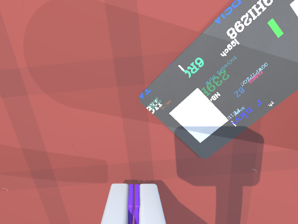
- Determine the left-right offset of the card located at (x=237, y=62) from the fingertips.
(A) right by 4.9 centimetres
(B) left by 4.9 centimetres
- A
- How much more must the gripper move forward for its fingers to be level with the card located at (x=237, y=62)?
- 1.3 centimetres
